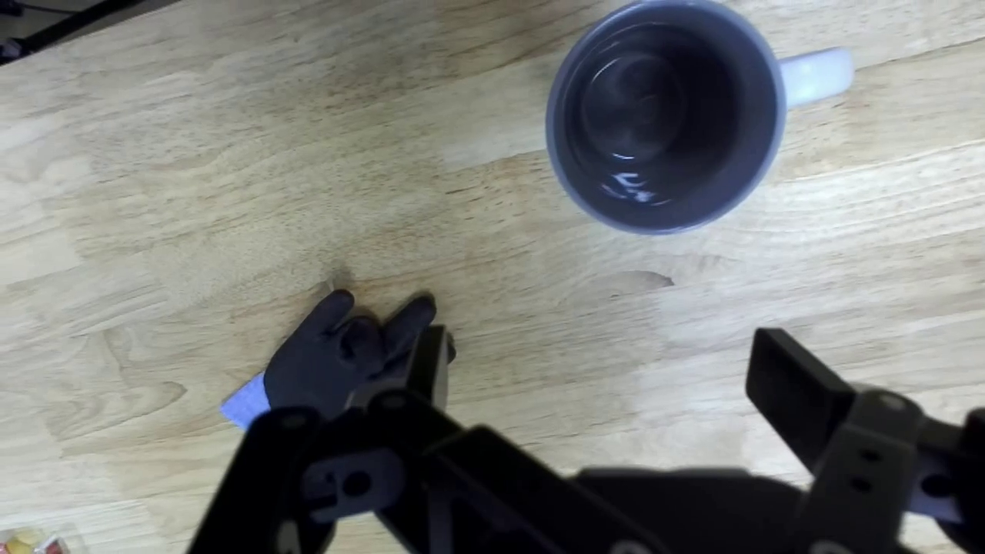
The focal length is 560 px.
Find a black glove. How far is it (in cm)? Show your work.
Location: (336, 355)
Edge pixels: (308, 314), (380, 378)
Apparent span = sqrt((380 - 308)^2 + (378 - 314)^2) = 96 px
True span ≈ 6.5 cm
Distance = focal length * true span / apparent span = 560 * 6.5 / 96 = 37.9 cm
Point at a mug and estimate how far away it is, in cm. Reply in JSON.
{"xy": [675, 91], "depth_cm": 30.8}
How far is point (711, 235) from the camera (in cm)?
34.2
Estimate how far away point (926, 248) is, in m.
0.327
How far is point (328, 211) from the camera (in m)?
0.373
